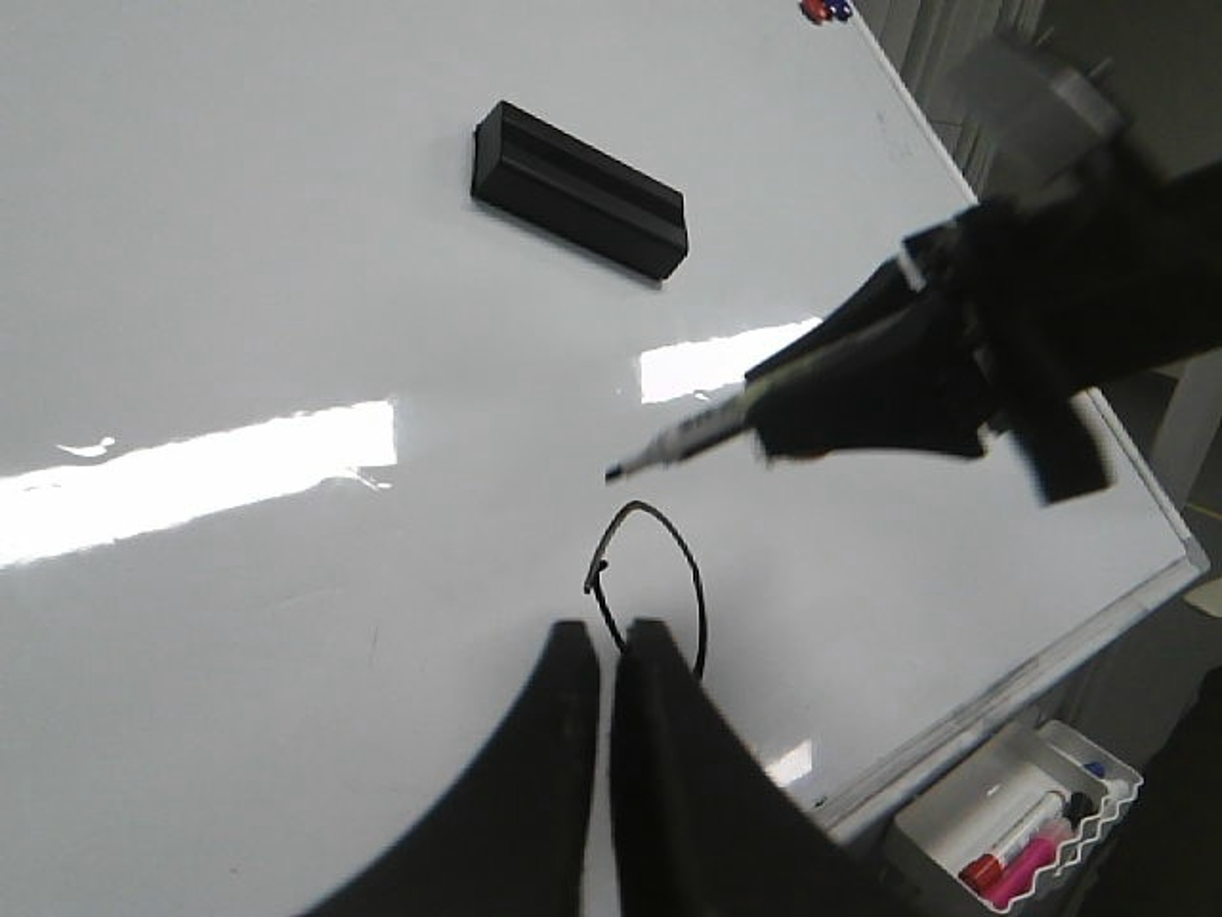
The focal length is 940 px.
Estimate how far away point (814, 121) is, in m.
0.742
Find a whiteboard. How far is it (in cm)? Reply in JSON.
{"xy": [230, 287], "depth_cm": 36.1}
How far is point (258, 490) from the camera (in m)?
0.327
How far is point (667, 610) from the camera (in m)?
0.413
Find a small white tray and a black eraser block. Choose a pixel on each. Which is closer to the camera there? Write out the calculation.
Small white tray: at (1011, 830), depth ≈ 65.8 cm
Black eraser block: at (579, 186), depth ≈ 48.2 cm
Compare the depths: 48.2 < 65.8
Closer to the camera: black eraser block
